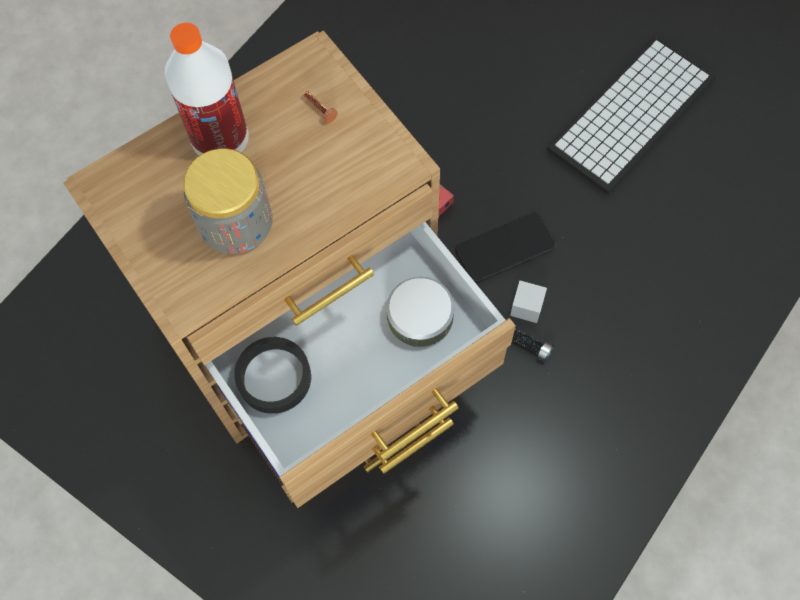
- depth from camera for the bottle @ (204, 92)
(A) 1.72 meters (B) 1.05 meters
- (B) 1.05 meters
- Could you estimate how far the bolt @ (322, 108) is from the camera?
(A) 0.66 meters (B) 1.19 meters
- (B) 1.19 meters
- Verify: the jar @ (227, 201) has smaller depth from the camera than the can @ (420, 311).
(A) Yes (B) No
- (A) Yes
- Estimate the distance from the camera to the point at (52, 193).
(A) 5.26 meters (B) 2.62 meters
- (B) 2.62 meters
